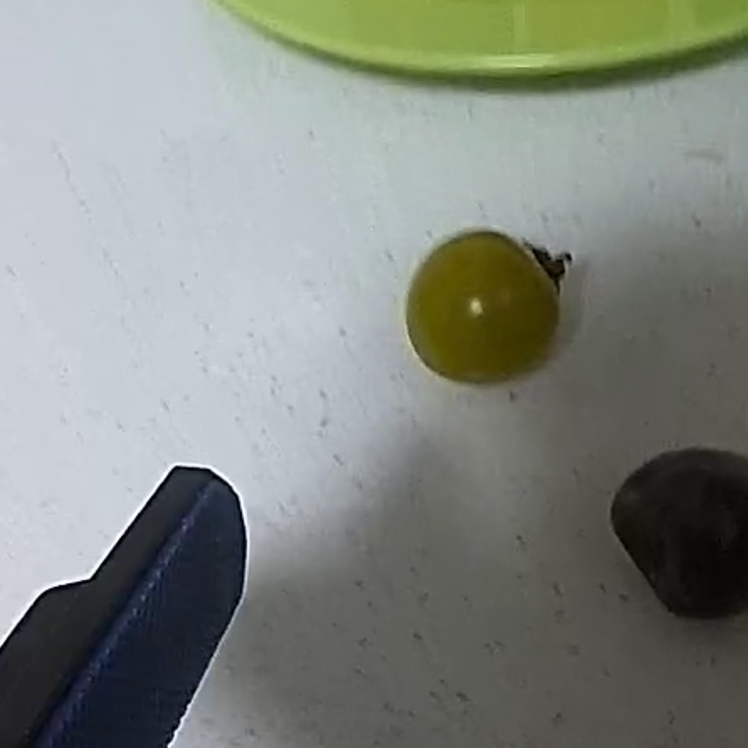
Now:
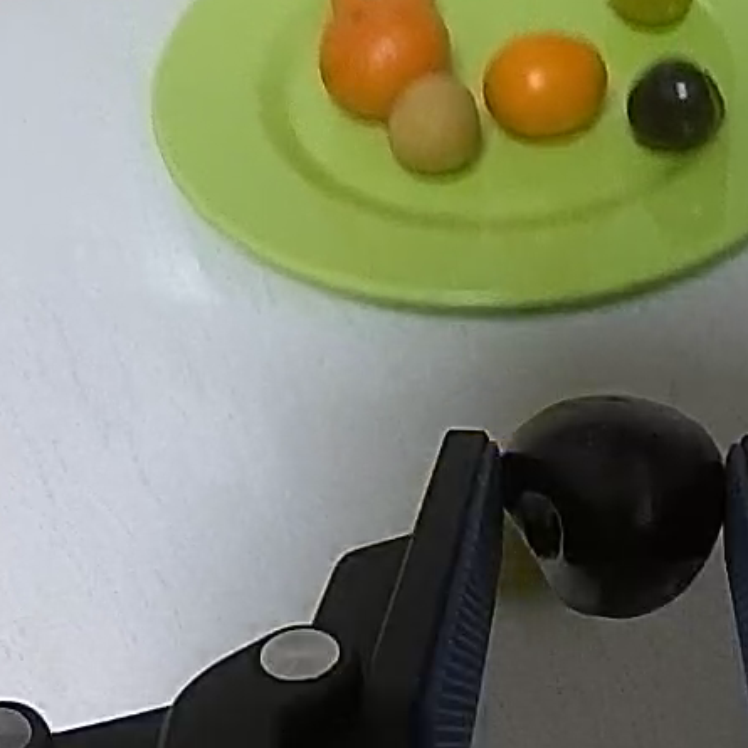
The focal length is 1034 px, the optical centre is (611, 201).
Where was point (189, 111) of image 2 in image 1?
out of view
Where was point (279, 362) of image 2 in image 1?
[273, 137]
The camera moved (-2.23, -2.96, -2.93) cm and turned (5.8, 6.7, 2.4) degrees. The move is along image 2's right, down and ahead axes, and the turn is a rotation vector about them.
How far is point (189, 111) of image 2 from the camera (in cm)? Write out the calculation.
In image 1: out of view, so can't triangulate
Depth by eye ≈ 29.8 cm
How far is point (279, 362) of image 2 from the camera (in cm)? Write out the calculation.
In image 1: (273, 137)
Lens distortion: too large to triangulate
Depth by eye ≈ 25.6 cm
